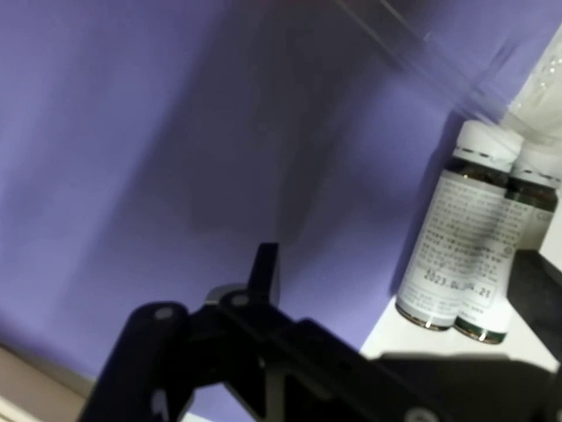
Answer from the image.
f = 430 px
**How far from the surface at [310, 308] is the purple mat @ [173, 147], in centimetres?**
around 8.4 cm

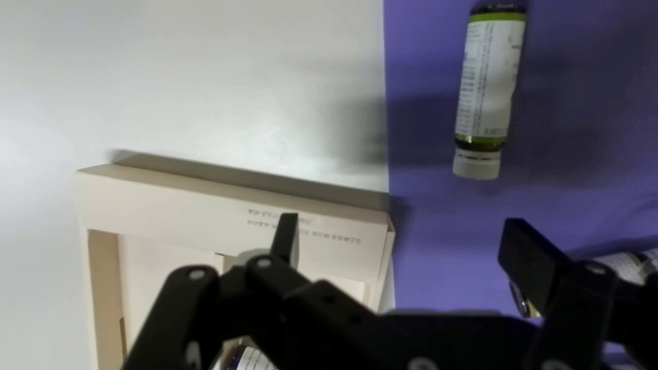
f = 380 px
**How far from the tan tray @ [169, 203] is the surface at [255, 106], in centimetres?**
around 7.2 cm

